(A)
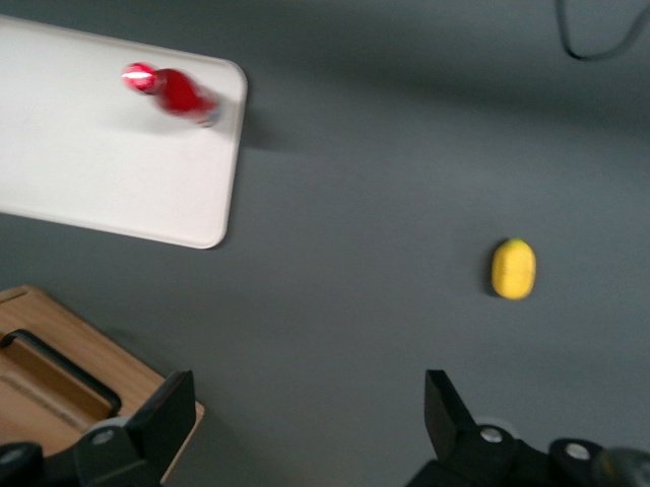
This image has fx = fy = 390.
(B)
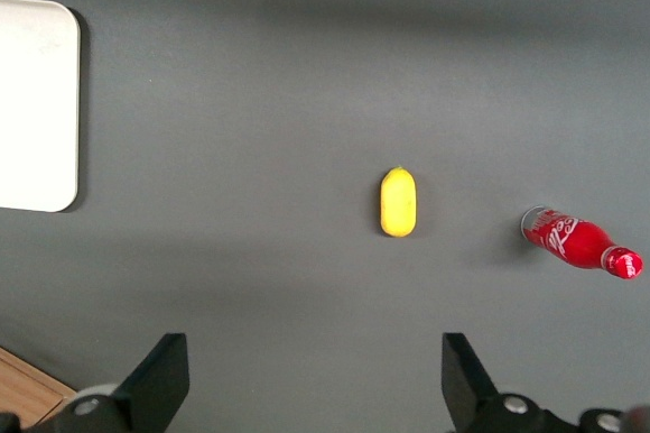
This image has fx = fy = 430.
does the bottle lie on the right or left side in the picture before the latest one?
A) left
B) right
A
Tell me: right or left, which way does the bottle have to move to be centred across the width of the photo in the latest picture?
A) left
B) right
A
